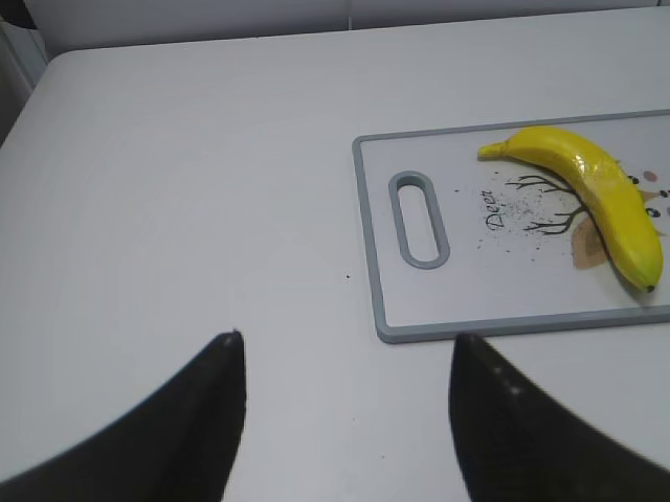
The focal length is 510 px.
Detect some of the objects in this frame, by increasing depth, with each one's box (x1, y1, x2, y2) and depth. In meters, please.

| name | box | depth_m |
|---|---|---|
| yellow banana | [478, 127, 664, 292] | 0.378 |
| white cutting board | [354, 111, 670, 343] | 0.404 |

